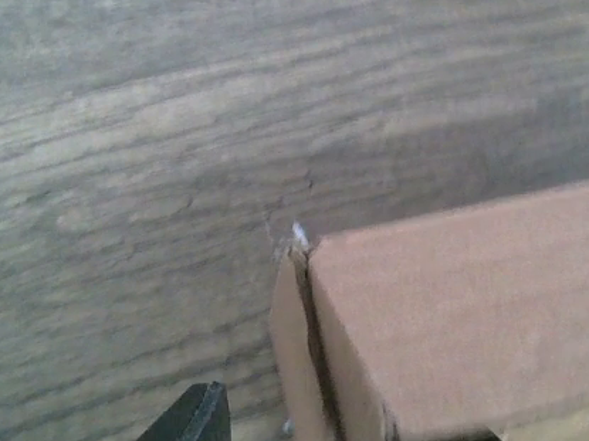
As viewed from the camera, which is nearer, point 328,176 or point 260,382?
point 260,382

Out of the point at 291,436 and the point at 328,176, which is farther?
the point at 328,176

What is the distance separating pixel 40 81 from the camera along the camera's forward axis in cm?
21.4

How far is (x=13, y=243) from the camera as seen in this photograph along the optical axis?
7.63 inches

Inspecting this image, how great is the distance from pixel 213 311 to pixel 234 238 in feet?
0.087

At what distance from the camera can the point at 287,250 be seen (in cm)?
20.1

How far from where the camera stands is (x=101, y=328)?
0.187 m

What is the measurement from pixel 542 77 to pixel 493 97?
0.026m

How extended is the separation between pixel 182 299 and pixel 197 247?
19 mm

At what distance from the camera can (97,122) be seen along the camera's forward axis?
21.0 cm

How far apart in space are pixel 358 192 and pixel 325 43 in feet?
0.218

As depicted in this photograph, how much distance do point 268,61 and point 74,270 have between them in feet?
0.356

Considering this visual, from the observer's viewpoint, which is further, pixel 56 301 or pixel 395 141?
pixel 395 141

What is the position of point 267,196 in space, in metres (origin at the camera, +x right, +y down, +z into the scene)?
(-0.010, -0.009, 0.206)

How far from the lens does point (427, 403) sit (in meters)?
0.078

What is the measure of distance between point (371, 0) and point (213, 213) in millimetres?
117

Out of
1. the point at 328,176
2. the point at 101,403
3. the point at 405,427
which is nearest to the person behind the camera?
the point at 405,427

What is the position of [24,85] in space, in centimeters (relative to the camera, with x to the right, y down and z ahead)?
(-10.2, -5.1, 21.2)

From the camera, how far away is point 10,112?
0.209 m

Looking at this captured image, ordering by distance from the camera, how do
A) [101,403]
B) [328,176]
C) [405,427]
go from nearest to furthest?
[405,427], [101,403], [328,176]

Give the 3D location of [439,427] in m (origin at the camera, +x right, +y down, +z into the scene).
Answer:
(0.019, 0.028, 0.074)

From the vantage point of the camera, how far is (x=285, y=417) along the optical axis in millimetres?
182

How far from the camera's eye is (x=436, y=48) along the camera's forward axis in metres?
0.232
